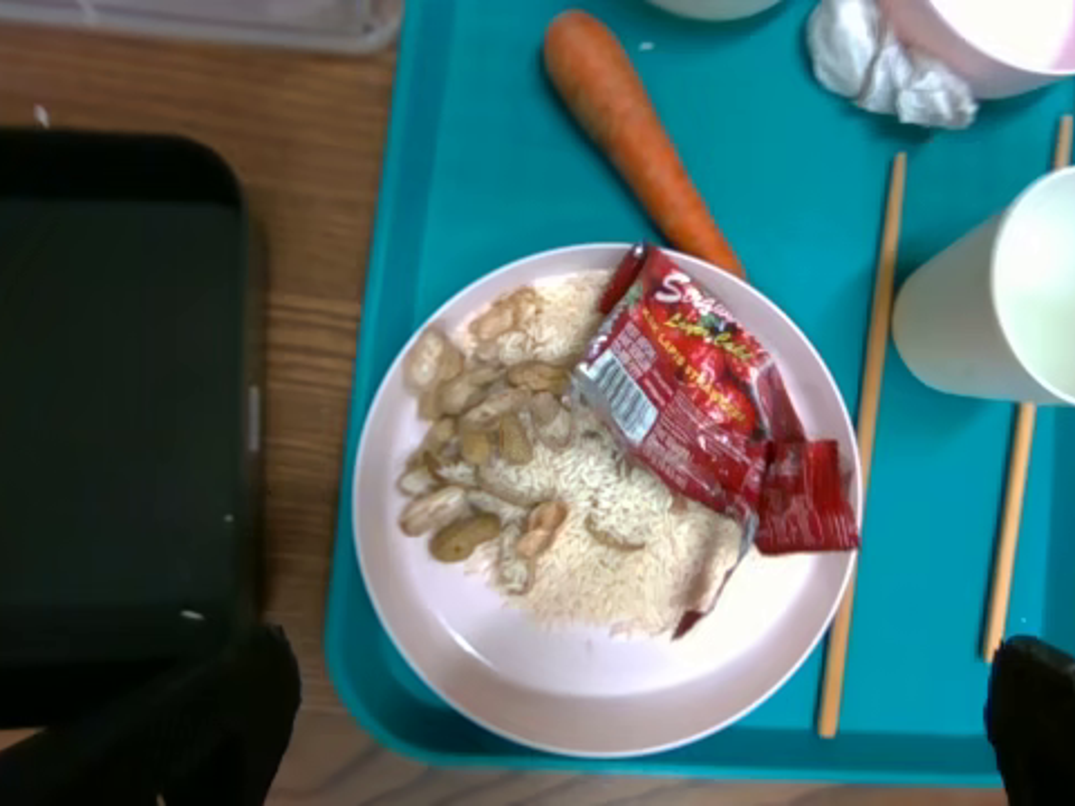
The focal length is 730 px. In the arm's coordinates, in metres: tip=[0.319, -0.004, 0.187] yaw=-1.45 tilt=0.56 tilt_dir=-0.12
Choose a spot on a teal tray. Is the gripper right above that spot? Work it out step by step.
Teal tray: at (500, 191)
Spot straight below the gripper: (572, 535)
Offset right in the image ≈ -0.030 m
Offset up in the image ≈ 0.133 m
Image right, in the arm's axes = (cos(yaw), sin(yaw)) = (cos(-1.45), sin(-1.45)) = (0.121, -0.993)
Image up, in the arm's axes = (-sin(yaw), cos(yaw)) = (0.993, 0.121)
Move = offset right × image right + offset up × image up = -0.030 × (0.121, -0.993) + 0.133 × (0.993, 0.121) = (0.128, 0.046) m
Goal = tip + move = (0.319, -0.004) + (0.128, 0.046) = (0.447, 0.042) m
Distance to move = √(0.128² + 0.046²) = 0.136 m
Lined up (within 0.02 m)? 0.136 ≥ 0.02, so no
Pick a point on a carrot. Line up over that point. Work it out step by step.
Carrot: at (585, 59)
Spot straight below the gripper: (572, 535)
Offset right in the image ≈ 0.001 m
Offset up in the image ≈ 0.175 m
Image right, in the arm's axes = (cos(yaw), sin(yaw)) = (cos(-1.45), sin(-1.45)) = (0.121, -0.993)
Image up, in the arm's axes = (-sin(yaw), cos(yaw)) = (0.993, 0.121)
Move = offset right × image right + offset up × image up = 0.001 × (0.121, -0.993) + 0.175 × (0.993, 0.121) = (0.174, 0.020) m
Goal = tip + move = (0.319, -0.004) + (0.174, 0.020) = (0.493, 0.016) m
Distance to move = √(0.174² + 0.020²) = 0.175 m
Lined up before the move (within 0.02 m)? 0.175 ≥ 0.02, so no
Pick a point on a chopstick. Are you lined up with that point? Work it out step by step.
Chopstick: at (829, 713)
Spot straight below the gripper: (572, 535)
Offset right in the image ≈ 0.103 m
Offset up in the image ≈ -0.072 m
Image right, in the arm's axes = (cos(yaw), sin(yaw)) = (cos(-1.45), sin(-1.45)) = (0.121, -0.993)
Image up, in the arm's axes = (-sin(yaw), cos(yaw)) = (0.993, 0.121)
Move = offset right × image right + offset up × image up = 0.103 × (0.121, -0.993) + (-0.072) × (0.993, 0.121) = (-0.059, -0.111) m
Goal = tip + move = (0.319, -0.004) + (-0.059, -0.111) = (0.260, -0.115) m
Distance to move = √((-0.059)² + (-0.111)²) = 0.126 m
Lined up (within 0.02 m)? 0.126 ≥ 0.02, so no
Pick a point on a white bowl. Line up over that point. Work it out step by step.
White bowl: at (581, 692)
Spot straight below the gripper: (572, 535)
Offset right in the image ≈ 0.004 m
Offset up in the image ≈ -0.059 m
Image right, in the arm's axes = (cos(yaw), sin(yaw)) = (cos(-1.45), sin(-1.45)) = (0.121, -0.993)
Image up, in the arm's axes = (-sin(yaw), cos(yaw)) = (0.993, 0.121)
Move = offset right × image right + offset up × image up = 0.004 × (0.121, -0.993) + (-0.059) × (0.993, 0.121) = (-0.058, -0.011) m
Goal = tip + move = (0.319, -0.004) + (-0.058, -0.011) = (0.261, -0.015) m
Distance to move = √((-0.058)² + (-0.011)²) = 0.059 m
Lined up before the move (within 0.02 m)? 0.059 ≥ 0.02, so no
